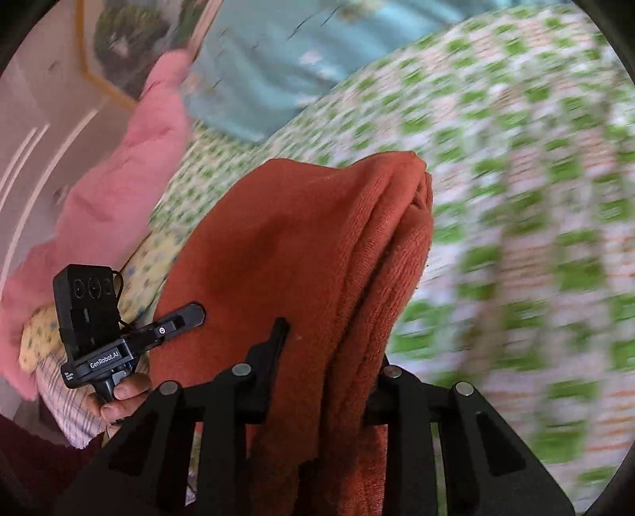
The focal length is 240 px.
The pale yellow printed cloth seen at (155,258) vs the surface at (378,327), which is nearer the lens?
The surface at (378,327).
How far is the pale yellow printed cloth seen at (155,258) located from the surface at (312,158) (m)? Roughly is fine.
0.55m.
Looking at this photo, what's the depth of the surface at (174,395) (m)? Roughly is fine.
0.06m.
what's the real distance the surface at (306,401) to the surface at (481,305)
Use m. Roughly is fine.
0.13m.
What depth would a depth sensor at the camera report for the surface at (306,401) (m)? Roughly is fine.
0.07m.
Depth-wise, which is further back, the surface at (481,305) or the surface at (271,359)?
The surface at (481,305).
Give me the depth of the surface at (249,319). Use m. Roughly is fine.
0.14m.
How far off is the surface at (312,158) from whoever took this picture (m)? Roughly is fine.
0.38m.
